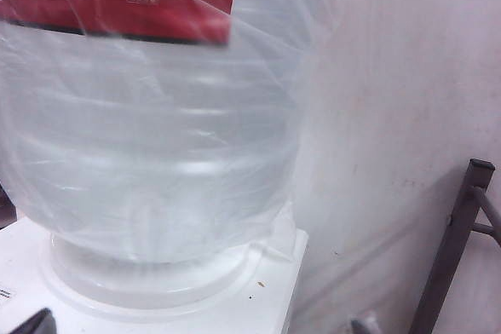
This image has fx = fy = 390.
- the big bottle at <135, 122> lateral side: left
